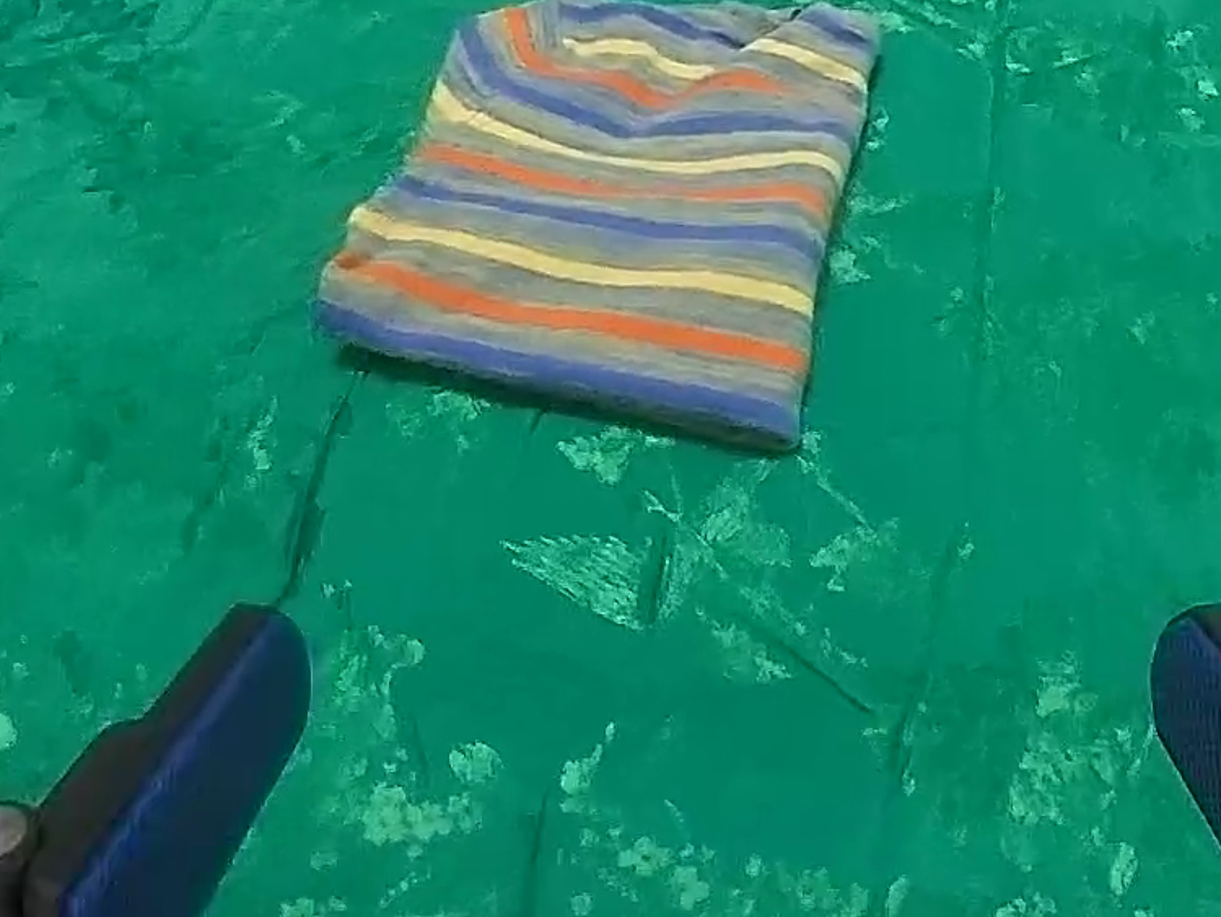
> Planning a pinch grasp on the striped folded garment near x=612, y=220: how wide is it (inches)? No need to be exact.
Approximately 8 inches.
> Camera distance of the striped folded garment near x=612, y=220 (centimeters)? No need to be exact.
About 43 centimeters from the camera.
